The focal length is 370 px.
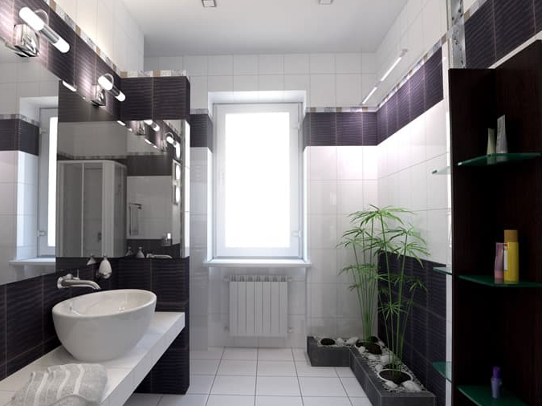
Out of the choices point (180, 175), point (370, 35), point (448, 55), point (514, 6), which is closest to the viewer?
point (514, 6)

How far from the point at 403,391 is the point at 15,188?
8.05ft

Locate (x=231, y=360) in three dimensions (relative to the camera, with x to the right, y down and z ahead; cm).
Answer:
(-35, 141, 320)

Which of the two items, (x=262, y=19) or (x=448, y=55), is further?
(x=262, y=19)

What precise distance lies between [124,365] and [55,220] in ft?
2.57

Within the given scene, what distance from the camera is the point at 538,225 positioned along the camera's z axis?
140cm

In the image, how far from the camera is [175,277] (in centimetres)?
255

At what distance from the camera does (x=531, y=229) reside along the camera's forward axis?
1445 mm

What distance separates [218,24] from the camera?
3.11 m

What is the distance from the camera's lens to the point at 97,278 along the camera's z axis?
2.19m

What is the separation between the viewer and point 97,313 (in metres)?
1.90

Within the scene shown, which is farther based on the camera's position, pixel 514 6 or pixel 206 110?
pixel 206 110

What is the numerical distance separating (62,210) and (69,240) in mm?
171

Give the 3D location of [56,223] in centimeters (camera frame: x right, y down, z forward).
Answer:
(-106, 10, 175)

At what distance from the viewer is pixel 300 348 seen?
3.54 m

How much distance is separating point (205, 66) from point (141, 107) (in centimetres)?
123

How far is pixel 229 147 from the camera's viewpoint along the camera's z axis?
3831 mm

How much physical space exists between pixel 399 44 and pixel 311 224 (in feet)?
5.43

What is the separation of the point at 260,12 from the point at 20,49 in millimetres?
1935

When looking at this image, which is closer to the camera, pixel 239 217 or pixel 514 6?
pixel 514 6

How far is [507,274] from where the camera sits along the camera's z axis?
1.46 meters

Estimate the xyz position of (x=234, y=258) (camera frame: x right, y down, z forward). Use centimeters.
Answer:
(-38, 58, 374)

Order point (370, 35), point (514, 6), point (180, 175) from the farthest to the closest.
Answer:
point (370, 35)
point (180, 175)
point (514, 6)
